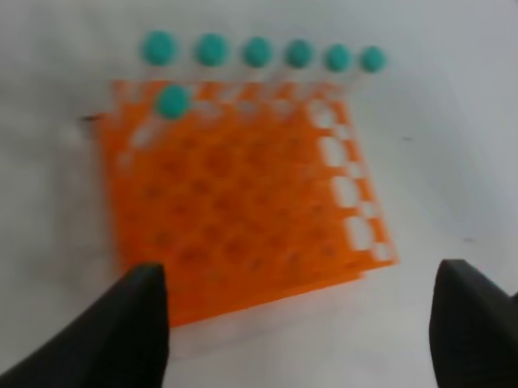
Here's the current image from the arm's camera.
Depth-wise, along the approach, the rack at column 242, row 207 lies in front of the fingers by 28.8 cm.
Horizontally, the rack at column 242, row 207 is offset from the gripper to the left.
